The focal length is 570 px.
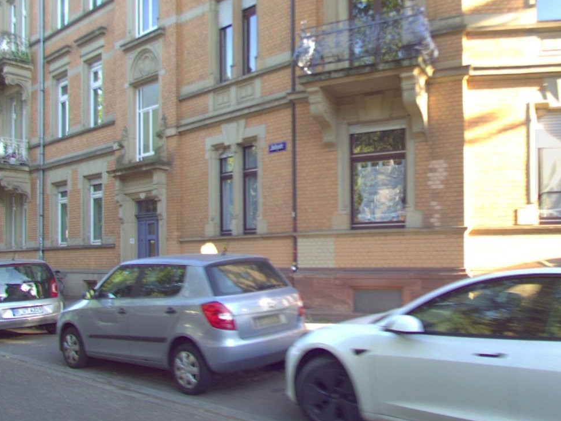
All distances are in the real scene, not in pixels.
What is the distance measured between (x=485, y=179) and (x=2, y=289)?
8.97m

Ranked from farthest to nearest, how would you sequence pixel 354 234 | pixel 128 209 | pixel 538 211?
1. pixel 128 209
2. pixel 354 234
3. pixel 538 211

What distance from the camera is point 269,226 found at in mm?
12756

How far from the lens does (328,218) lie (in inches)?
461

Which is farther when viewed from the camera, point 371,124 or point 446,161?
point 371,124

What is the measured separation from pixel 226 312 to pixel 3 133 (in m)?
20.2

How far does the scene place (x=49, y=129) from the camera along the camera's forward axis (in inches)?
811

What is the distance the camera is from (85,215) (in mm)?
18683

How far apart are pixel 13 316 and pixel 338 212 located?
6338 mm

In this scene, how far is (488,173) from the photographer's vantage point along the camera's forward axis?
10.5 metres

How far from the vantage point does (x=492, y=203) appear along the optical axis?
10415 mm

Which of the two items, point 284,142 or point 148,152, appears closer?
point 284,142

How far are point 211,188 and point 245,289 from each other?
26.7 feet

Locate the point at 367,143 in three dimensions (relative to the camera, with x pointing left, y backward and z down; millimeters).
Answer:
(-2154, -14208, -1594)

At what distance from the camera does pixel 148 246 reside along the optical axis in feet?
53.2

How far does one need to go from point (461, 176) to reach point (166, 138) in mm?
8076

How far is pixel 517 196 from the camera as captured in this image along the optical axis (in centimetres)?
1039

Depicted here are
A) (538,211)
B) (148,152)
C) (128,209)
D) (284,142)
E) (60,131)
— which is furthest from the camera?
(60,131)

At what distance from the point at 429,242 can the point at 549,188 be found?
245 centimetres

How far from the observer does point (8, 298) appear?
10.3m

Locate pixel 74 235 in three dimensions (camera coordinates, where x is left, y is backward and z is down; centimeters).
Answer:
(670, -1894, 81)

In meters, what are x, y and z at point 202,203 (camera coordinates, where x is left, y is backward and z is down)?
(1.95, -14.45, -0.15)
